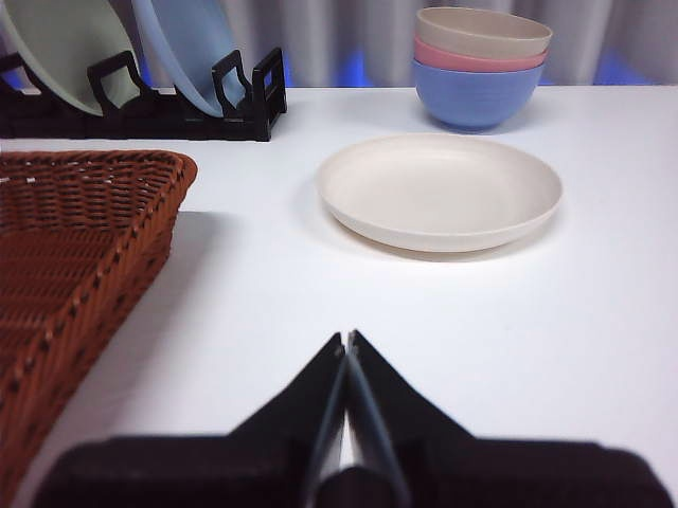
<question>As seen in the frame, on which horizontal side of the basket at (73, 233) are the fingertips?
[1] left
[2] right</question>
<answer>2</answer>
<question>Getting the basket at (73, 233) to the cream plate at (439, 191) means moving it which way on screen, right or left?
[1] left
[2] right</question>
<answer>2</answer>
